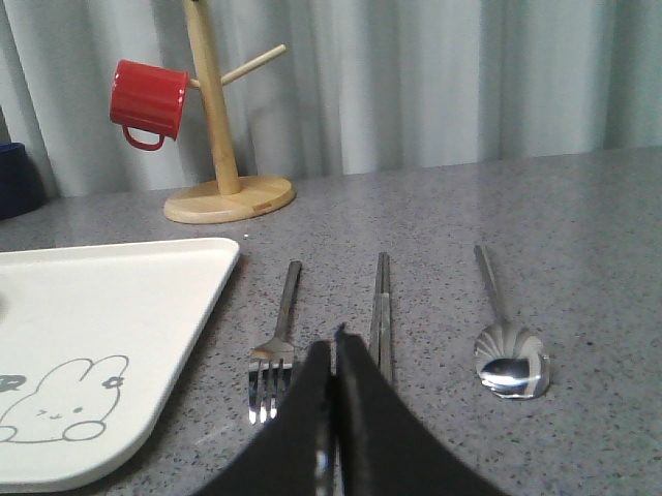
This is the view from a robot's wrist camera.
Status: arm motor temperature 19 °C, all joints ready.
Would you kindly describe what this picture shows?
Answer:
A dark gripper reaches over a speckled grey surface with metal cutlery, a white tray on the left, and a red mug hanging on a wooden stand in front of a grey curtain.
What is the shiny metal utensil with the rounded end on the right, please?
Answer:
It is a spoon.
Give an estimate of the distance between the spoon near (508, 342) and the slim silver fork near (274, 346). Use a full sentence.
Answer:
The actual distance between the spoon near (508, 342) and the slim silver fork near (274, 346) is close to 12.6 cm.
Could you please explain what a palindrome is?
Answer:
A palindrome is a word or phrase that reads the same forwards and backwards, such as "level".
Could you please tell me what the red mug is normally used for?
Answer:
Holding drinks
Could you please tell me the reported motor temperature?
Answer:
19 °C
